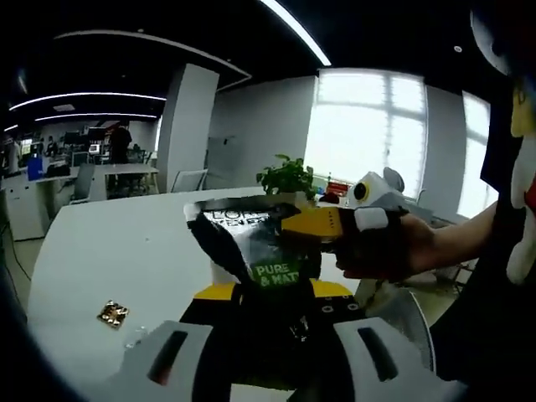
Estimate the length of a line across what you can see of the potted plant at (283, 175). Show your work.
True size ≈ 34.5 cm
Opposite edges: (260, 172), (312, 179)
Size in the image = sqrt((312 - 260)^2 + (179 - 172)^2) = 52 px
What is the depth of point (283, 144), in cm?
278.8
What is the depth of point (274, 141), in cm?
286.5
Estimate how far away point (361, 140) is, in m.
2.156
